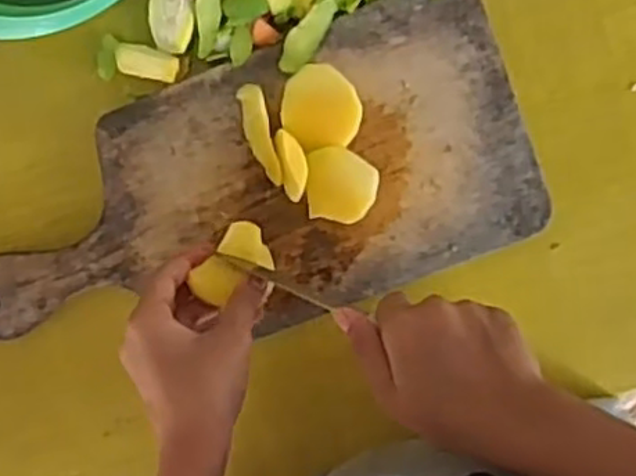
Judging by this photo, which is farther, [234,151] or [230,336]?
[234,151]

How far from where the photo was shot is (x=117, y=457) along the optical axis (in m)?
0.590

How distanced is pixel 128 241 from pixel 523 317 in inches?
10.32

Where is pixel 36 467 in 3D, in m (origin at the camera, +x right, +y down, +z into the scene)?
(-0.193, 0.157, 0.582)

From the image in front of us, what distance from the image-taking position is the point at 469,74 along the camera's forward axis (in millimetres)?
541

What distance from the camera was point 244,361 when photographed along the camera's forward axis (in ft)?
1.558

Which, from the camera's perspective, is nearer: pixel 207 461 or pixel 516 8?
pixel 207 461

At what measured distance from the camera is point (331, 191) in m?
0.535

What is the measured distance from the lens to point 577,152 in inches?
22.15

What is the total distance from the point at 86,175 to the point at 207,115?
9.0cm

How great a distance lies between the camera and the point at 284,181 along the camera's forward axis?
537 mm

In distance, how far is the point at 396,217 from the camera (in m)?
0.553

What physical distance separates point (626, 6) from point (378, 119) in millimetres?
169

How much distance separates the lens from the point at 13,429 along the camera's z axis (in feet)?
1.902

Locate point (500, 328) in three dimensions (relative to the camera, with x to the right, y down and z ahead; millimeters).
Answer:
(99, 50, 477)

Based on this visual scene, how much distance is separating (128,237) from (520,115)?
25.9 centimetres

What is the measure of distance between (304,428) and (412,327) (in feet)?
0.478

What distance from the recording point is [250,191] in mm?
550

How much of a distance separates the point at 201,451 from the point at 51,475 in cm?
18.9

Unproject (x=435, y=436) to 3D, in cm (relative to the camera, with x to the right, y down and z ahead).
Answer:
(6.1, 10.5, 45.7)
